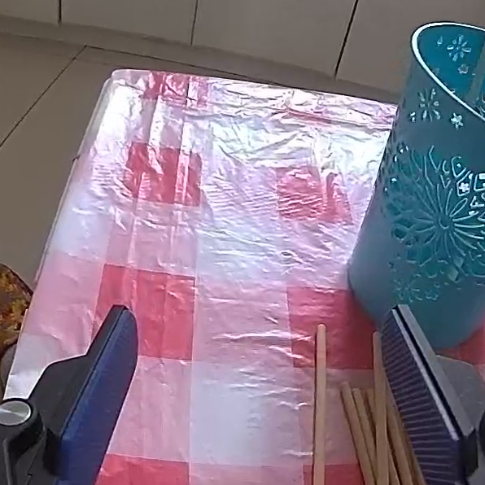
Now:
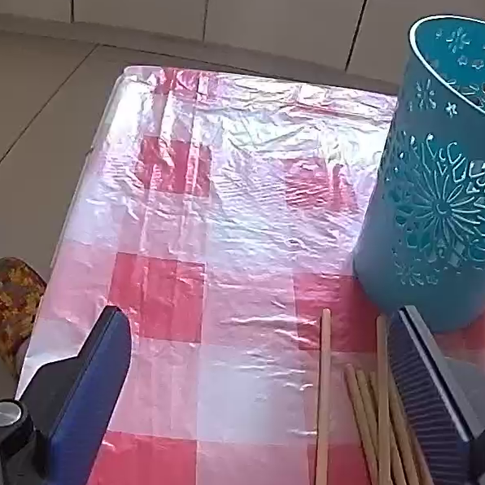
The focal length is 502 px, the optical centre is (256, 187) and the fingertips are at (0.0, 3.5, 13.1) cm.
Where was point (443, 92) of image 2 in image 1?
[449, 102]
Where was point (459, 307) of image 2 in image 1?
[457, 322]
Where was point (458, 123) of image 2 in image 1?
[464, 135]
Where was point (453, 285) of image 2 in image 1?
[453, 300]
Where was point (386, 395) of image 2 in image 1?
[383, 414]
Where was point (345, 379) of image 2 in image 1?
[341, 397]
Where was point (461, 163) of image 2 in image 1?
[465, 177]
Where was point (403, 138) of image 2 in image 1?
[404, 150]
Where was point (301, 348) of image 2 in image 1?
[296, 365]
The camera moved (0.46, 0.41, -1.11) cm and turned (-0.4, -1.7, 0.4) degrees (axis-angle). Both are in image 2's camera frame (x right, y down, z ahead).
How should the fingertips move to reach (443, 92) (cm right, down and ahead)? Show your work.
Match in image 1: (449, 102)
Lens distortion: large, but it mostly cancels out here
Corrected for the turn = (449, 102) rotated by (0.4, 1.7, -0.4) degrees = (466, 96)
Shift in x = 466 - 443 = 23 px
Pixels from centre = 466 - 256 = 210 px
Depth = (focal length * move right - pixels from centre * move ahead) / shift = (502 * 0.46 - 210 * (-1.11)) / 23 = (230.92 - (-233.1)) / 23 = 464.02 / 23 = 20.2 cm
Right of the camera ~ 8.0 cm
Down from the camera ~ -4.1 cm
From the fingertips = (right, down, depth) - fingertips = (8.0, -4.1, 20.2) - (0.0, 3.5, 13.1) = (8.0, -7.6, 7.1) cm
Between the fingers? no
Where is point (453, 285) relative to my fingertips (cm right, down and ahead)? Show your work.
Match in image 1: (453, 300)
Lens distortion: large, but it mostly cancels out here
Corrected for the turn = (453, 300) rotated by (0.4, 1.7, -0.4) degrees = (471, 296)
Shift in x = 471 - 453 = 18 px
Pixels from centre = 471 - 256 = 215 px
Depth = (focal length * move right - pixels from centre * move ahead) / shift = (502 * 0.46 - 215 * (-1.11)) / 18 = (230.92 - (-238.65)) / 18 = 469.57 / 18 = 26.1 cm
Right of the camera ~ 11.0 cm
Down from the camera ~ 5.5 cm
From the fingertips = (right, down, depth) - fingertips = (11.0, 5.5, 26.1) - (0.0, 3.5, 13.1) = (11.0, 2.0, 13.0) cm
Between the fingers? no
